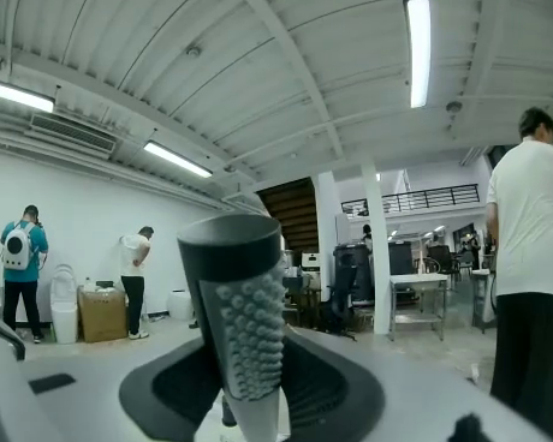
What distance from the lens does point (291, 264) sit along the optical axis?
425.7 cm

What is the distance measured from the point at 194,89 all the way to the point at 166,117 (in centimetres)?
58.0

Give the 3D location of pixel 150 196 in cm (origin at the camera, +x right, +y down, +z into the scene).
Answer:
(-253.7, -55.5, 318.8)

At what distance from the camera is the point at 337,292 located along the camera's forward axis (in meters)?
2.11

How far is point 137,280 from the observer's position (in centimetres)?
194.8

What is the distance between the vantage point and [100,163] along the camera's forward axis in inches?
81.31

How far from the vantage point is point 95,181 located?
223.4cm

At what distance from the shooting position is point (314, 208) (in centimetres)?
430.1

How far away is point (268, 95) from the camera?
1.97 m

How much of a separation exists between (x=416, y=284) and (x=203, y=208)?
4.54 meters

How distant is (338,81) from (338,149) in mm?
1129

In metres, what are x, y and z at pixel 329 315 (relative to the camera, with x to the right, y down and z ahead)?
(0.695, 1.163, 2.082)

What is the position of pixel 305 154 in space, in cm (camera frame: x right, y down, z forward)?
(53.8, -119.6, 321.1)

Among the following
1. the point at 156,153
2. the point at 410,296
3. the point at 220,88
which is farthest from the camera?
the point at 410,296

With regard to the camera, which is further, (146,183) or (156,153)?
(146,183)

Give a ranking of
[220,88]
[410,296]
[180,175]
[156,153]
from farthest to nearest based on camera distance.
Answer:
[180,175]
[410,296]
[156,153]
[220,88]

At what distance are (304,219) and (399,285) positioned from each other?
277.8cm

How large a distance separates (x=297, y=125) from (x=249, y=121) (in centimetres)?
68.5

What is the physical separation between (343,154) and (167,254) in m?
3.83

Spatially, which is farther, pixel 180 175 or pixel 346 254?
pixel 180 175

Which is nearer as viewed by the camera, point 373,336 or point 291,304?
point 373,336

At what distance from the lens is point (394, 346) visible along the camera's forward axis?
5.663 feet

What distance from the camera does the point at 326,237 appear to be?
338.8 centimetres
